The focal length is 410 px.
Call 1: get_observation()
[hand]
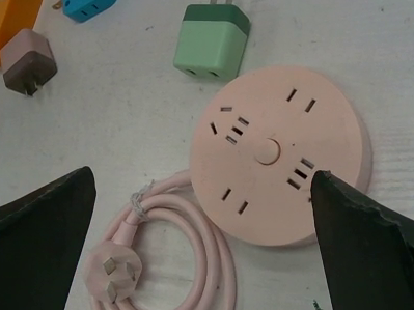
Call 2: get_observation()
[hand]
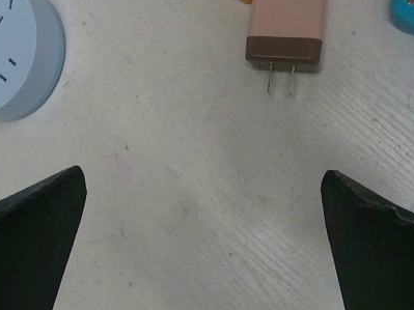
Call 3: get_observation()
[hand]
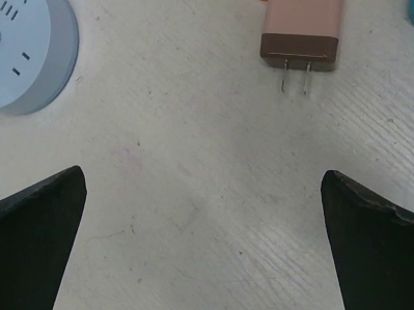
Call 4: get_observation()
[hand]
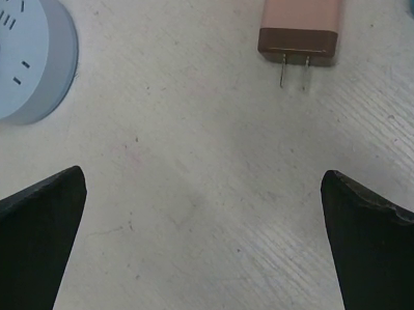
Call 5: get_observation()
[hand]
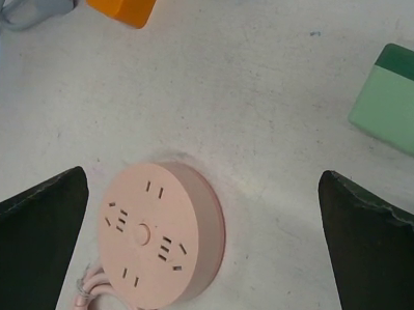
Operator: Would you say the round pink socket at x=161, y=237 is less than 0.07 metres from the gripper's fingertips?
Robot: no
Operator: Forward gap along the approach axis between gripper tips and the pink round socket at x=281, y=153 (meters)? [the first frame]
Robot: 0.049
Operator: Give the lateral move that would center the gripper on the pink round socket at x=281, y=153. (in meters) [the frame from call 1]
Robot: 0.039 to the right
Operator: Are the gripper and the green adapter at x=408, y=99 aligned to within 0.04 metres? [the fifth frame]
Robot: no
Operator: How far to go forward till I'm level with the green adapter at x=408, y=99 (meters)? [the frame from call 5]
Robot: 0.053
